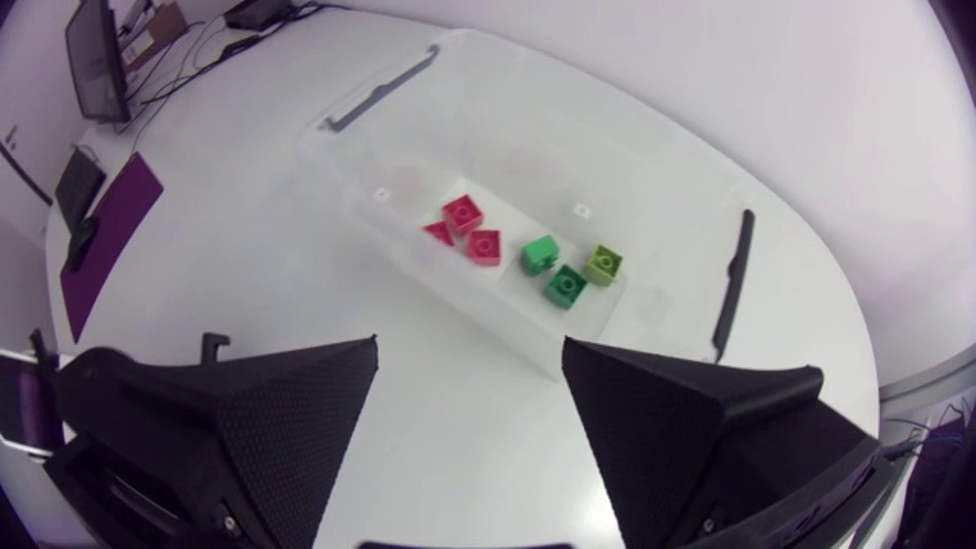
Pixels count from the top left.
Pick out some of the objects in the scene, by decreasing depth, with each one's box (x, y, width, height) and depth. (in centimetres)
red toy block: [442, 194, 41, 41]; 35.7 cm
red toy block: [467, 230, 35, 37]; 34.5 cm
green toy block: [584, 244, 40, 43]; 33.0 cm
green toy block: [520, 235, 40, 41]; 32.2 cm
green toy block: [543, 265, 44, 45]; 32.0 cm
clear plastic storage box: [299, 30, 445, 345]; 29.9 cm

